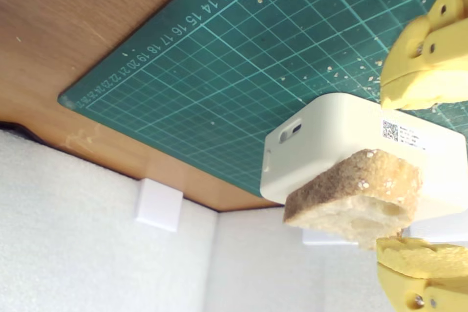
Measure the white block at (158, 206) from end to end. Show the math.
Physical span ≈ 6.5 cm
Endpoints: (155, 226), (162, 184)
Span in pixels = sqrt((162 - 155)^2 + (226 - 184)^2) = 43 px
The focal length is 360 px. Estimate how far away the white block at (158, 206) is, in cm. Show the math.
Distance from the camera = focal length * physical span / span in pixels = 360 * 6.5 / 43 = 54.4 cm
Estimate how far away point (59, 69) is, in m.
0.32
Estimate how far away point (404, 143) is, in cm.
27.4
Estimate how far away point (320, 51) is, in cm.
23.7
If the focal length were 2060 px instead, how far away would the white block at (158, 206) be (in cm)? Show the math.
Distance from the camera = focal length * physical span / span in pixels = 2060 * 6.5 / 43 = 311.4 cm
